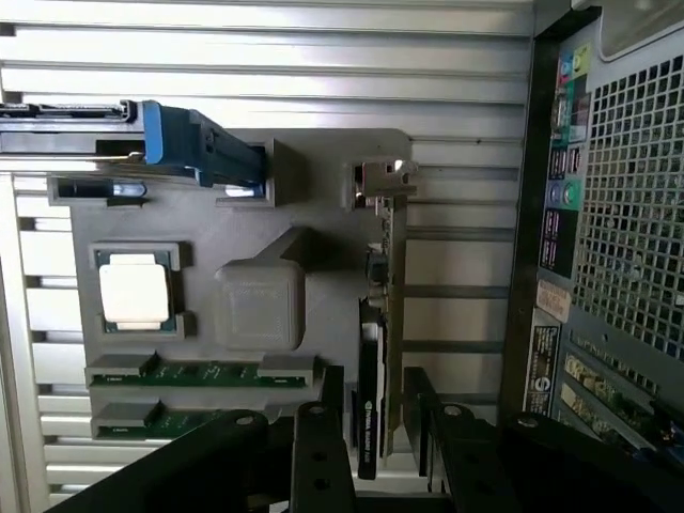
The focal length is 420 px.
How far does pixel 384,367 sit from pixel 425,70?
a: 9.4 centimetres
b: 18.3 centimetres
b: 18.3 centimetres
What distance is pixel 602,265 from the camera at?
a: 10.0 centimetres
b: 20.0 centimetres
b: 20.0 centimetres
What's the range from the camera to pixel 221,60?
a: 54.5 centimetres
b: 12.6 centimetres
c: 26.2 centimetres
c: 26.2 centimetres
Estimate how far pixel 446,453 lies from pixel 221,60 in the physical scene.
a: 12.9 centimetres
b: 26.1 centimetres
b: 26.1 centimetres
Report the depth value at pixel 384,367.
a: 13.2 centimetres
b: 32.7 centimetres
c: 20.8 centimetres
c: 20.8 centimetres
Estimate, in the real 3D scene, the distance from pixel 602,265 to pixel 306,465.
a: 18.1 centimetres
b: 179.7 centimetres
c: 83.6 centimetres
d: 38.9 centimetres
a: 18.1 centimetres
